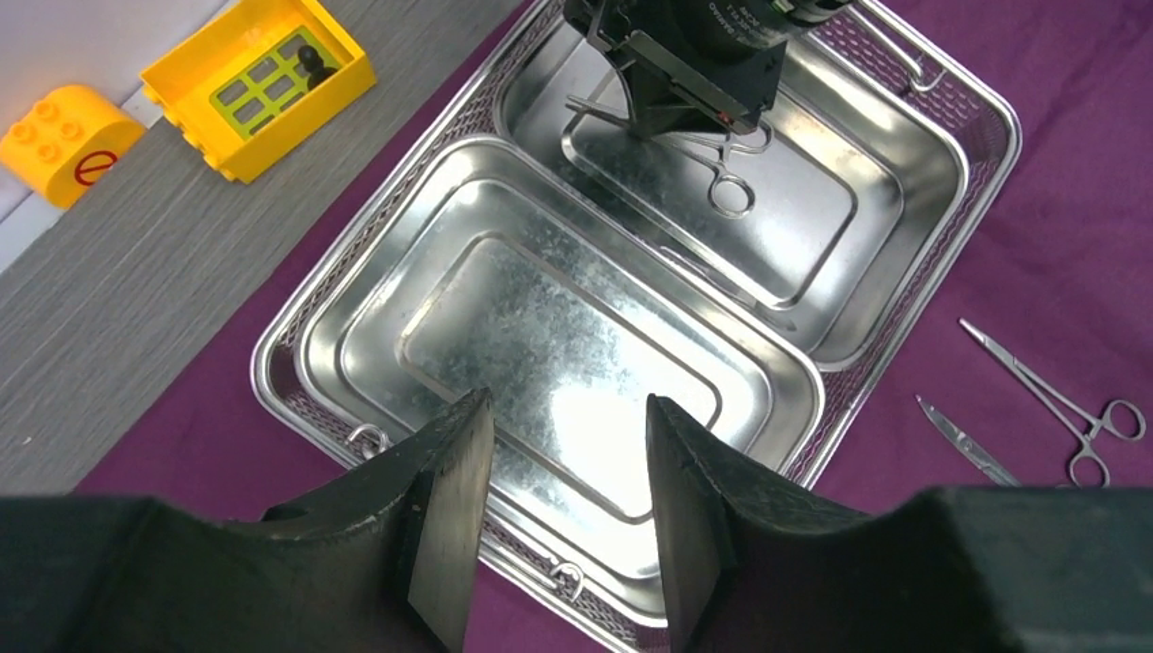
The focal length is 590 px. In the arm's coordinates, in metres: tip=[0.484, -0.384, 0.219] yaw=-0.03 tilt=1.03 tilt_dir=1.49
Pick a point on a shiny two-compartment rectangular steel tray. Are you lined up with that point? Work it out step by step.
Shiny two-compartment rectangular steel tray: at (570, 265)
Going straight down, the gripper lands at: (539, 412)
Error right in the picture ~ 0.016 m
Error up in the picture ~ 0.085 m
Picture right, in the arm's axes = (cos(yaw), sin(yaw)) = (cos(-0.03), sin(-0.03)) = (1.000, -0.030)
Picture up, in the arm's axes = (-sin(yaw), cos(yaw)) = (0.030, 1.000)
Move = error right * picture right + error up * picture up = 0.016 * (1.000, -0.030) + 0.085 * (0.030, 1.000) = (0.019, 0.085) m
Target = tip + move = (0.484, -0.384) + (0.019, 0.085) = (0.503, -0.299) m
Distance to move = sqrt(0.019**2 + 0.085**2) = 0.087 m
Lined up (within 0.02 m)? 0.087 >= 0.02, so no
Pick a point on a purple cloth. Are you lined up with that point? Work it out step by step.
Purple cloth: at (1050, 278)
Going straight down, the gripper lands at: (539, 412)
Error right in the picture ~ 0.333 m
Error up in the picture ~ 0.089 m
Picture right, in the arm's axes = (cos(yaw), sin(yaw)) = (cos(-0.03), sin(-0.03)) = (1.000, -0.030)
Picture up, in the arm's axes = (-sin(yaw), cos(yaw)) = (0.030, 1.000)
Move = error right * picture right + error up * picture up = 0.333 * (1.000, -0.030) + 0.089 * (0.030, 1.000) = (0.336, 0.079) m
Target = tip + move = (0.484, -0.384) + (0.336, 0.079) = (0.820, -0.305) m
Distance to move = sqrt(0.336**2 + 0.079**2) = 0.345 m
Lined up (within 0.02 m)? 0.345 >= 0.02, so no
